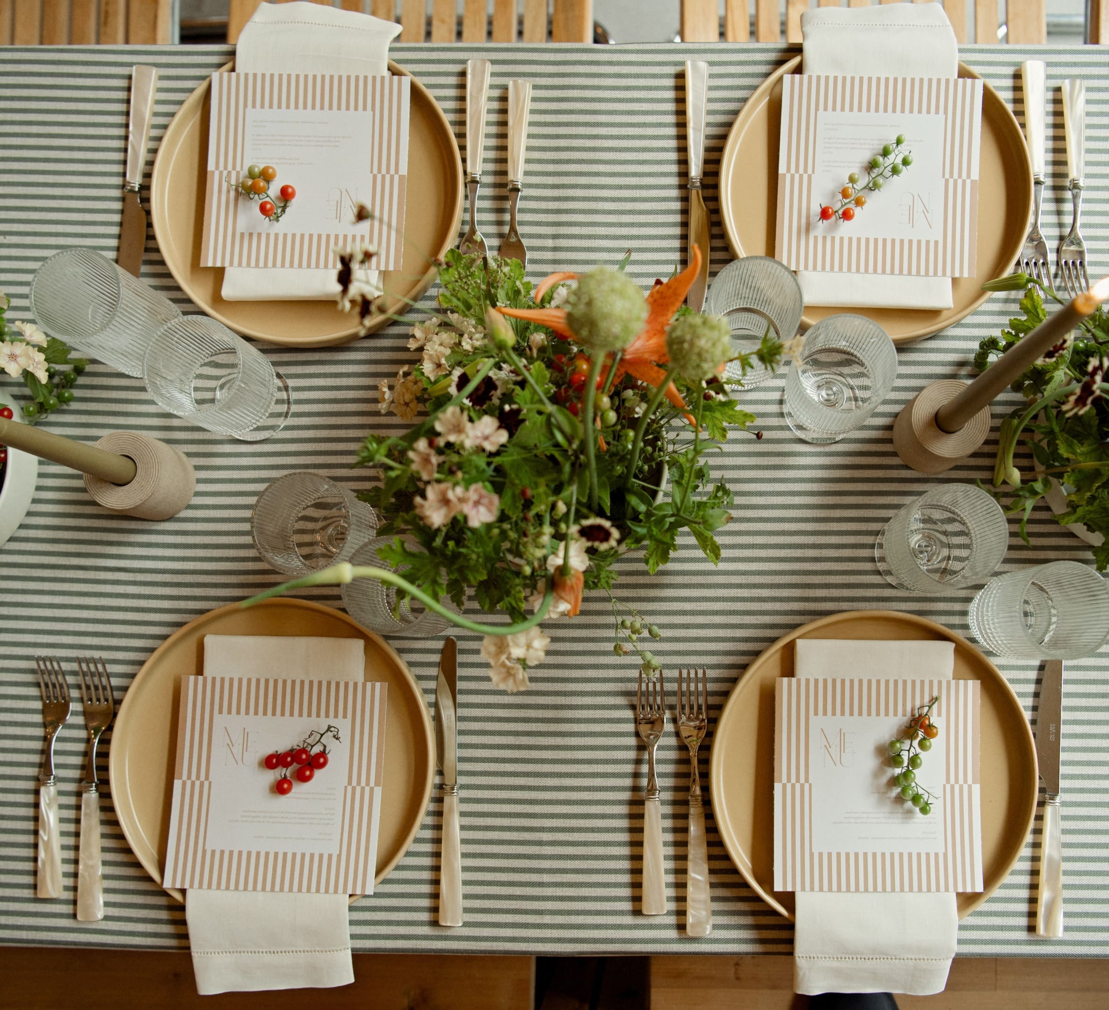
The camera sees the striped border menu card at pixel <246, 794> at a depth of 80.6 centimeters.
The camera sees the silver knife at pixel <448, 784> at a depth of 81.9 centimeters.
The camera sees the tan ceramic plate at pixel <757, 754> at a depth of 81.7 centimeters.
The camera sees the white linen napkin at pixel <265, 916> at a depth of 79.7 centimeters.
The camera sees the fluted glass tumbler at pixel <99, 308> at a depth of 80.9 centimeters.
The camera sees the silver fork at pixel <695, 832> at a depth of 81.2 centimeters.
